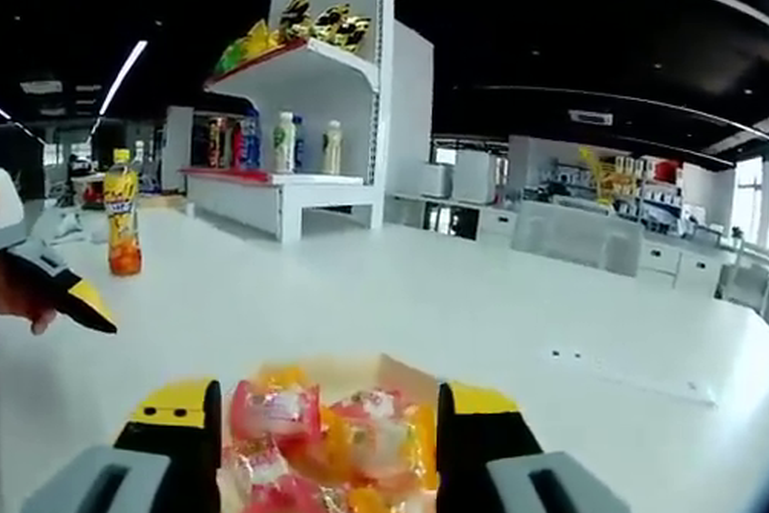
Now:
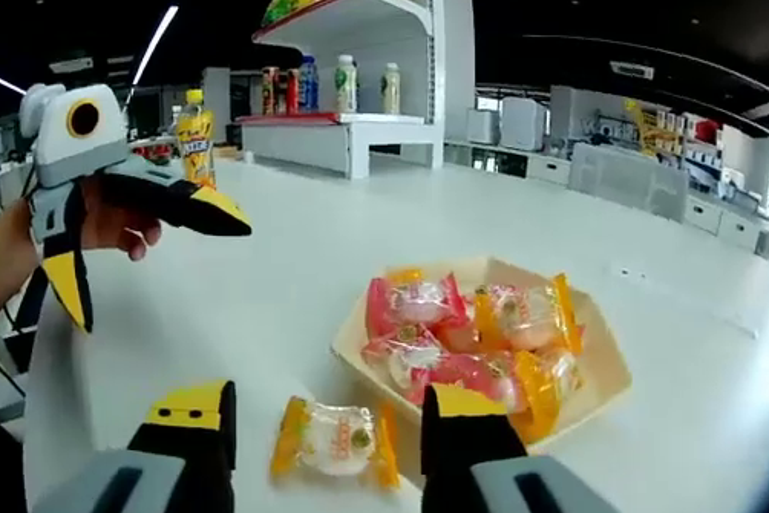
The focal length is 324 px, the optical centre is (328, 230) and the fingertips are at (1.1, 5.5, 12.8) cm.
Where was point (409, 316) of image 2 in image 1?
[262, 427]
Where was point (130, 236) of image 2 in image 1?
[32, 314]
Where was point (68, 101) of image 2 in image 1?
out of view
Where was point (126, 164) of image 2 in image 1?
[25, 246]
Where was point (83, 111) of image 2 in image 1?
out of view
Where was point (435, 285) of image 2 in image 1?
[297, 396]
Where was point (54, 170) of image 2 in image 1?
out of view
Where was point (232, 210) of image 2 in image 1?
[101, 309]
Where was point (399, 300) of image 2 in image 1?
[252, 410]
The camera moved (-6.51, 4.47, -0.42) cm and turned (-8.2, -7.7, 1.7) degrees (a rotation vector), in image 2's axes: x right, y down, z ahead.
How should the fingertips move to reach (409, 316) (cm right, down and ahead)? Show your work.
In image 1: (262, 427)
Lens distortion: too large to triangulate
Depth ≈ 20.0 cm
Right of the camera ≈ 5.3 cm
Down from the camera ≈ 5.5 cm
Offset = (right, down, depth) − fingertips = (5.3, 5.5, 20.0) − (1.1, 5.5, 12.8) = (4.2, 0.0, 7.2) cm
Between the fingers? no
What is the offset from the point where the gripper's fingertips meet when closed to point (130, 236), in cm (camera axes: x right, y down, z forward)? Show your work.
In image 1: (32, 314)
Lens distortion: too large to triangulate
Depth ≈ 23.3 cm
Right of the camera ≈ -16.4 cm
Down from the camera ≈ 0.5 cm
Offset = (right, down, depth) − fingertips = (-16.4, 0.5, 23.3) − (1.1, 5.5, 12.8) = (-17.5, -5.0, 10.5) cm
Between the fingers? no
